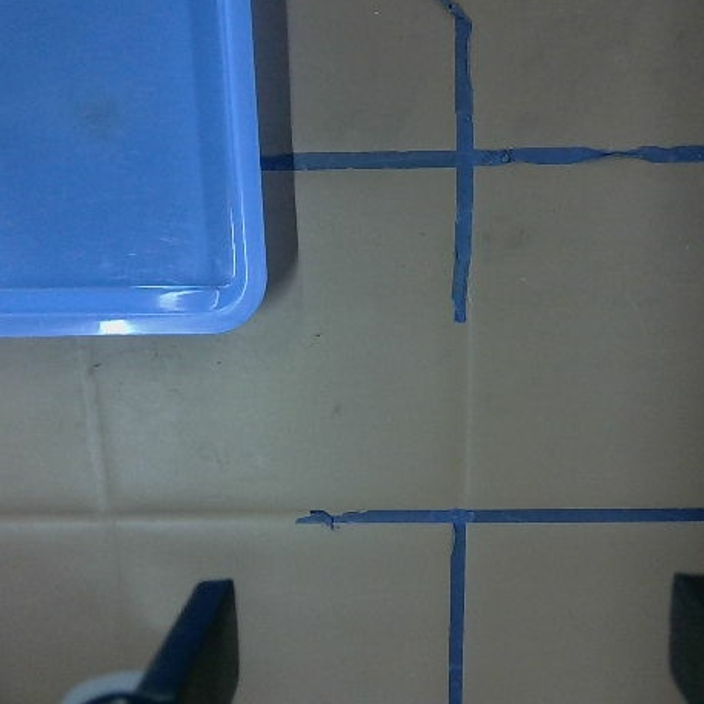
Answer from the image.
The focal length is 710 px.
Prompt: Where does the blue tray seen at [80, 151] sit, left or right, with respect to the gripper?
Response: left

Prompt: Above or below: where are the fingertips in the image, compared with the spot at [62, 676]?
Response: above

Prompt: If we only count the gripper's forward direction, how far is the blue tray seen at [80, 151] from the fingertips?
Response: 29.0 cm

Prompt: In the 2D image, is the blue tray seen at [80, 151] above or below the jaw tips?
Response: above

